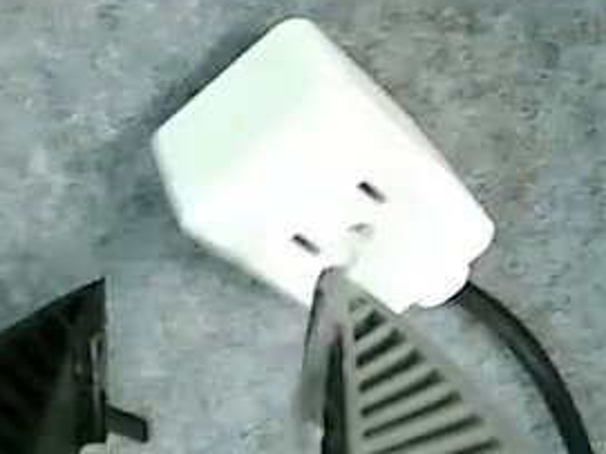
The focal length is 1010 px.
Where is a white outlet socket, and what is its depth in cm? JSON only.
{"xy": [323, 168], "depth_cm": 13.7}
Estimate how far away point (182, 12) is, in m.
0.145
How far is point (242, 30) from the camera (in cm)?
14.7
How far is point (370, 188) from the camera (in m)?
0.140
